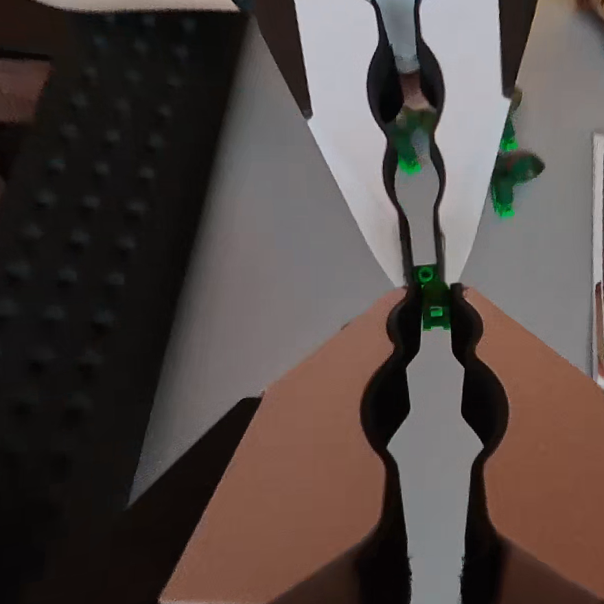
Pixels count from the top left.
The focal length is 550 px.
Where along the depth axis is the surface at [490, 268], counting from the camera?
12.9 inches.
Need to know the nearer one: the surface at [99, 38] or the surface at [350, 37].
The surface at [350, 37].
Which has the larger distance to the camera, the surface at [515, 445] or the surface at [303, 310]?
The surface at [303, 310].
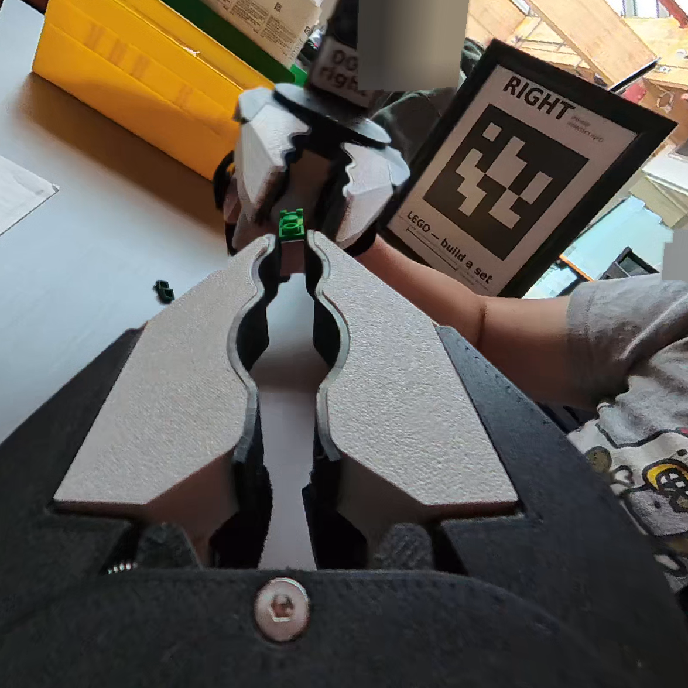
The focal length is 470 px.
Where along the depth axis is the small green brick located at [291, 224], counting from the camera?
5.4 inches.
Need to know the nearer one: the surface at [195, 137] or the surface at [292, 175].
The surface at [292, 175].
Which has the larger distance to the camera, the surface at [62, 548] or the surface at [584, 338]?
The surface at [584, 338].
